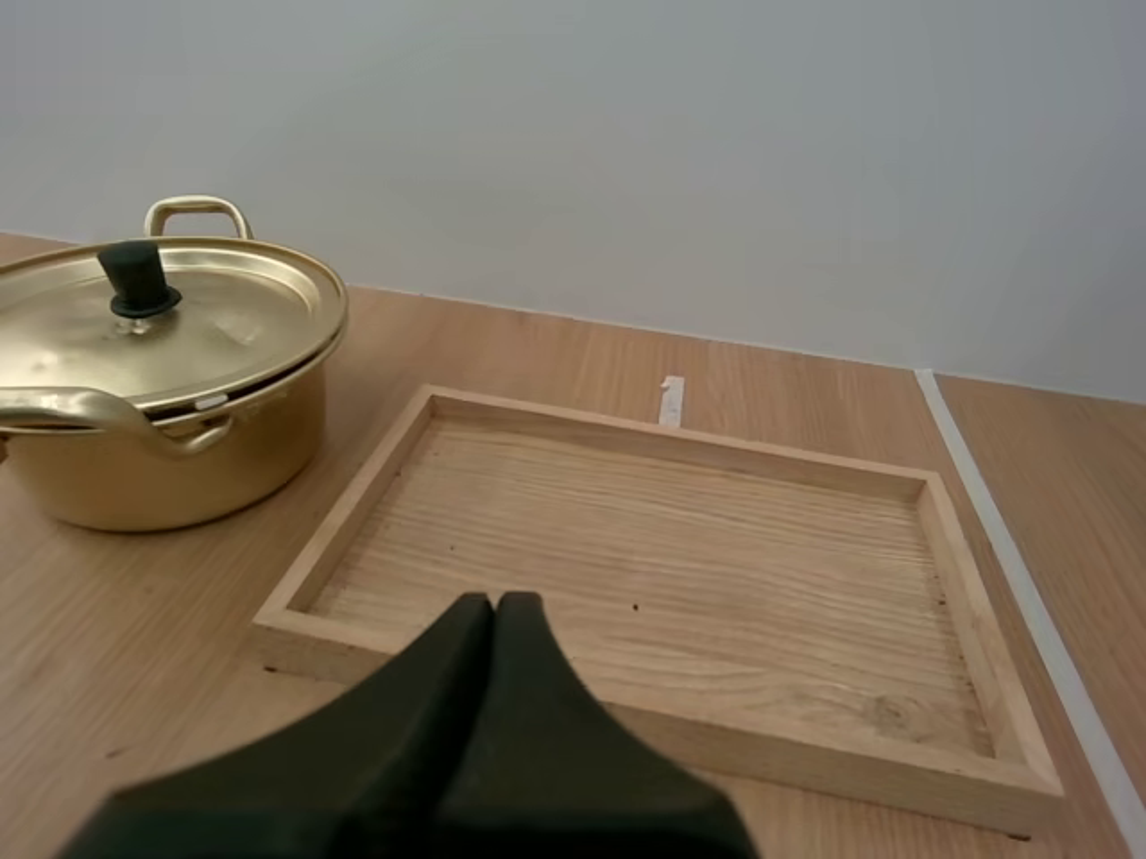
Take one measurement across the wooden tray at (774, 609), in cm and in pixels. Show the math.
True size ≈ 26.1 cm
Opposite edges: (327, 519), (1011, 661)
Size in the image = √((1011 − 327)² + (661 − 519)²) = 699 px
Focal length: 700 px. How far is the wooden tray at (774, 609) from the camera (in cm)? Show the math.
Distance from the camera = focal length × true size / size in the image = 700 × 26.1 / 699 = 26.1 cm
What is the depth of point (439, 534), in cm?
29.7
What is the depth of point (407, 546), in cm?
28.9
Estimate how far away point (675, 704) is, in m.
0.222
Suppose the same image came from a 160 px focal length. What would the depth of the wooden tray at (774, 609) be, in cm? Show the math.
Distance from the camera = focal length × true size / size in the image = 160 × 26.1 / 699 = 6.0 cm
